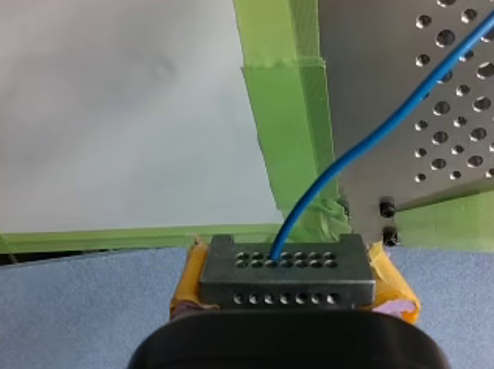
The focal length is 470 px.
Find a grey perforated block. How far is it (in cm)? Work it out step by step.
Position in the image: (285, 270)
Endpoints: (201, 271), (371, 271)
Apparent span = 371 - 201 = 170 px
Real span ≈ 4.2 cm
Depth = focal length · real span / apparent span = 470 · 4.2 / 170 = 11.6 cm
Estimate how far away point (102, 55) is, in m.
0.256
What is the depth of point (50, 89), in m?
0.279
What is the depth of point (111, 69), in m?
0.262
